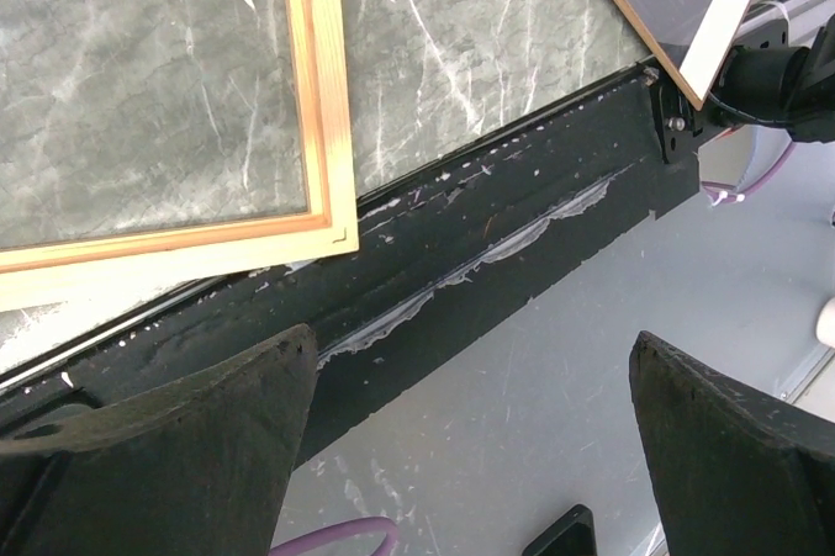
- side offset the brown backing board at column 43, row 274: Left 184 millimetres.
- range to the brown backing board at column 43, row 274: 221 millimetres.
